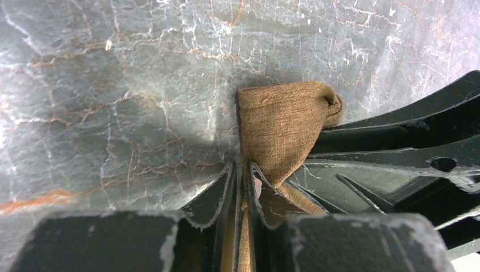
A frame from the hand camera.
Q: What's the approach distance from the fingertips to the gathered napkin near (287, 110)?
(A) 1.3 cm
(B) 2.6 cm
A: A
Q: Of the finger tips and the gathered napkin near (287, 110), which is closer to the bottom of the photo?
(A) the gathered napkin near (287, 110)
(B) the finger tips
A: B
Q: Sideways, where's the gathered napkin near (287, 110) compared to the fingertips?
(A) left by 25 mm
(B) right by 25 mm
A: B
